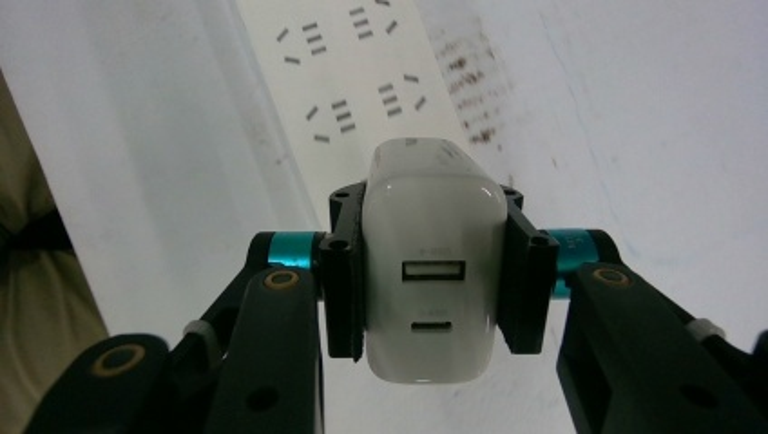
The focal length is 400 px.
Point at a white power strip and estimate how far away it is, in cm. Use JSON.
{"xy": [345, 56], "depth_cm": 20.0}
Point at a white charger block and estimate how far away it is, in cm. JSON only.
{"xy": [433, 203], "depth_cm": 8.5}
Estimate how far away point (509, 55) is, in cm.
23.7
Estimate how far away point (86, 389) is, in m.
0.05
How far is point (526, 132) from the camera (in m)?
0.24
